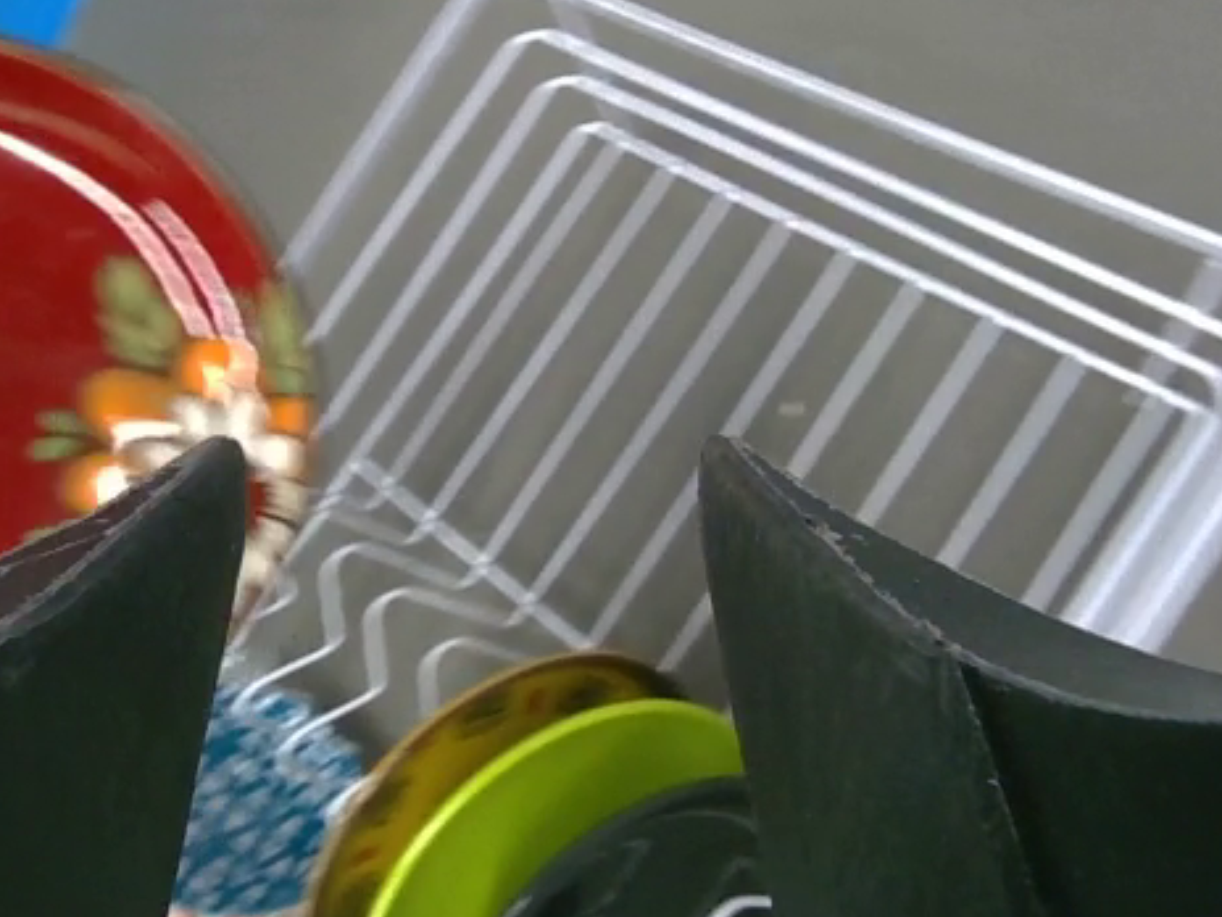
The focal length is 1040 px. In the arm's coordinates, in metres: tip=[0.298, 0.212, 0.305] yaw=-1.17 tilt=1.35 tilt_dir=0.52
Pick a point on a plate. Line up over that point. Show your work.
Plate: pixel (488, 718)
Spot straight below the gripper: (836, 672)
Offset right in the picture ≈ -0.089 m
Offset up in the picture ≈ -0.020 m
Picture right, in the arm's axes = (cos(yaw), sin(yaw)) = (cos(-1.17), sin(-1.17)) = (0.390, -0.921)
Picture up, in the arm's axes = (-sin(yaw), cos(yaw)) = (0.921, 0.390)
Move = offset right × picture right + offset up × picture up = -0.089 × (0.390, -0.921) + (-0.020) × (0.921, 0.390) = (-0.053, 0.074) m
New position = tip + move = (0.298, 0.212) + (-0.053, 0.074) = (0.245, 0.286) m
Distance to move = √((-0.053)² + 0.074²) = 0.091 m
Lined up already (within 0.02 m)? 0.091 ≥ 0.02, so no
